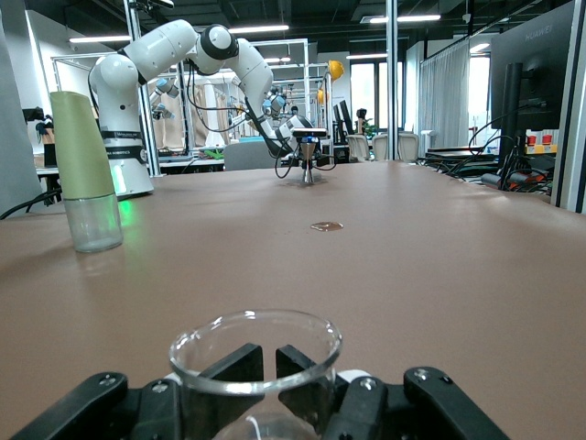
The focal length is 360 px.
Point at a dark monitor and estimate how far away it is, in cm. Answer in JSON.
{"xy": [527, 54], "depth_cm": 104.9}
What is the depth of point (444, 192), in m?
0.848
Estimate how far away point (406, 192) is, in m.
0.895
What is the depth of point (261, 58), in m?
1.147
